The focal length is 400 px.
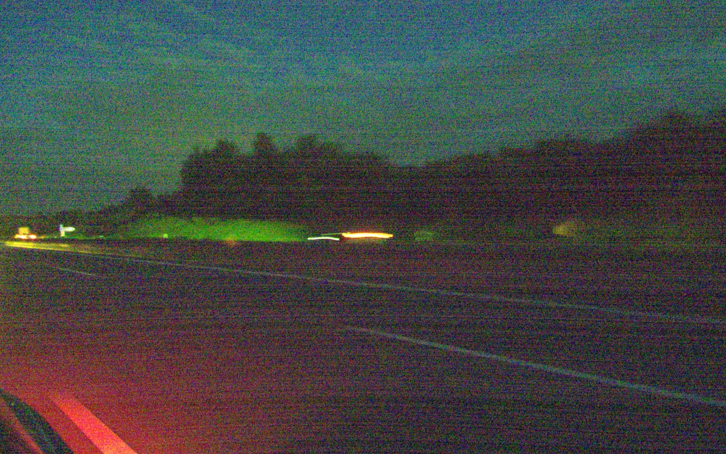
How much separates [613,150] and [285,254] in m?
34.0

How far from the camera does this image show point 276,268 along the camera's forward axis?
1471 centimetres

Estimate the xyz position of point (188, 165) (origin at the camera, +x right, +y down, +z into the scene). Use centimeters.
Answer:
(-3177, -1082, 7177)

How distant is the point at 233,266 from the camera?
53.6ft

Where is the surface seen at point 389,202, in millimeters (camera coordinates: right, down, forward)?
(2766, -2569, 42214)

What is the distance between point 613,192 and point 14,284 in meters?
33.9

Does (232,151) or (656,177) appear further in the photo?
(232,151)

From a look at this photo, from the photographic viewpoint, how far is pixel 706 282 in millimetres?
7159

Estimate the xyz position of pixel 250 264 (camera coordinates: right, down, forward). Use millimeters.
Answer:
(-4499, 1467, 15864)

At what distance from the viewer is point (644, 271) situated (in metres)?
7.75

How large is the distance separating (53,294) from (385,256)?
8.58 meters

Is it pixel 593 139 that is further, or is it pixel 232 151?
pixel 232 151

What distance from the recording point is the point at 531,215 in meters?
33.1

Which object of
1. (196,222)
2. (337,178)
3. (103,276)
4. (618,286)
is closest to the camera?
(618,286)

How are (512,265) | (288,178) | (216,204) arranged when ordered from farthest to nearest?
(216,204) → (288,178) → (512,265)

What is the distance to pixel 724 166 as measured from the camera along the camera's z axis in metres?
23.7

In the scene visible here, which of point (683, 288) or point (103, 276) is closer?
point (683, 288)

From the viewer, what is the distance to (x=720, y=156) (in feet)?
82.5

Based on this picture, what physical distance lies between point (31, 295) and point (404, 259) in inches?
371

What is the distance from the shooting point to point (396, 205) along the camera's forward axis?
139 feet

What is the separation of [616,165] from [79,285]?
40.2m

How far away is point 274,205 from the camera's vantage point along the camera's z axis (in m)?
59.3

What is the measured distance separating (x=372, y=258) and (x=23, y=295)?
351 inches
